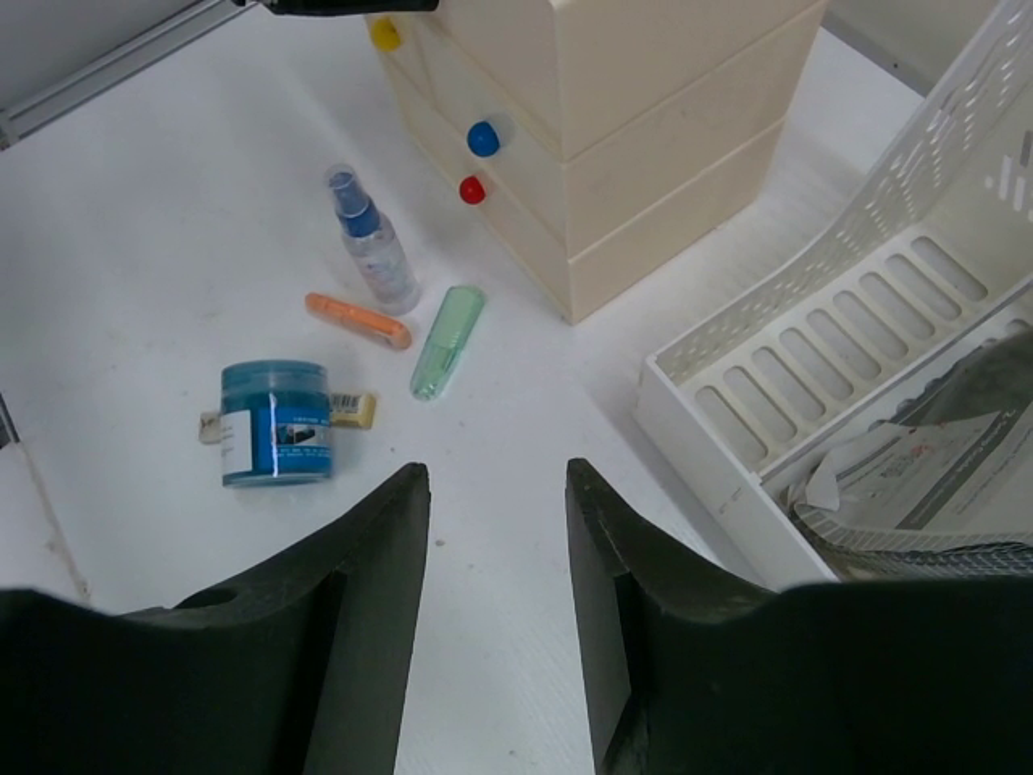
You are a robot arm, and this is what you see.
### Swinging the camera left or right would put the white slotted plastic rack at pixel <920, 275> farther from the centre of view. Which is it?
left

### Splitting the image down the middle and listing items per half, on which half's list, left or right, does the white slotted plastic rack at pixel <920, 275> not appear?
left

